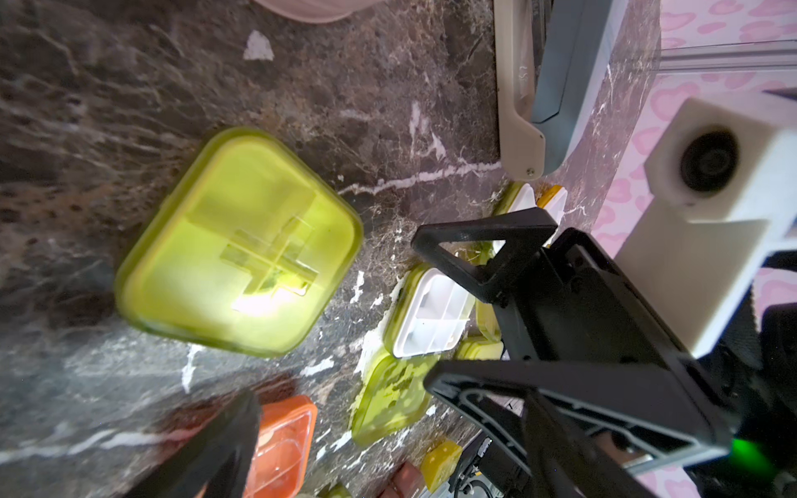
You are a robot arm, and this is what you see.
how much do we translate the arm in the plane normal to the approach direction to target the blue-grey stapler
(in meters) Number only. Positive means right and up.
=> 0.103, 0.098
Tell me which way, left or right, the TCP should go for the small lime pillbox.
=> left
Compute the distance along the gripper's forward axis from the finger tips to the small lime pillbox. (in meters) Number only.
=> 0.023
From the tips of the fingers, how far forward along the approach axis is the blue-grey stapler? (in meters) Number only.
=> 0.135
